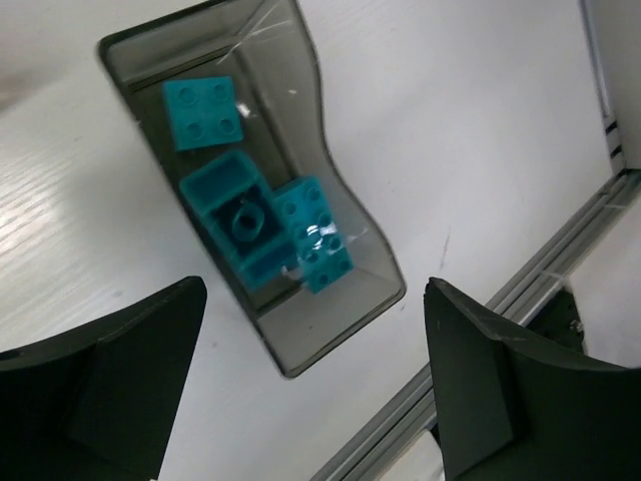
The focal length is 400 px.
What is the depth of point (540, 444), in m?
0.067
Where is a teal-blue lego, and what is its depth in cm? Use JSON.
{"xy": [201, 104], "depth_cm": 18.8}
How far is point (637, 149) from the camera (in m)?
0.432
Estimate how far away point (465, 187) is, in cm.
30.8
